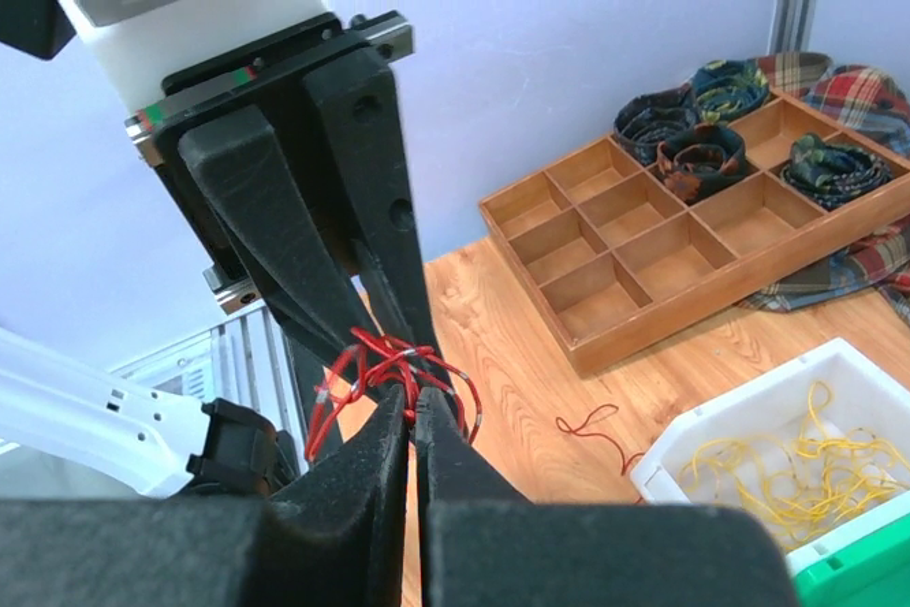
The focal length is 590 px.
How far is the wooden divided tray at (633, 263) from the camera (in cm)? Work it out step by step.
Actual span ~ 34.7 cm
Edge pixels: (528, 292), (847, 128)
Span in pixels = sqrt((847 - 528)**2 + (292 - 128)**2) = 359 px
Depth = focal length * actual span / span in pixels = 590 * 34.7 / 359 = 57.0 cm
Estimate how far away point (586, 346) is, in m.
0.530
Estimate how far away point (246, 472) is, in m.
0.432
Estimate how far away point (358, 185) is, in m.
0.160
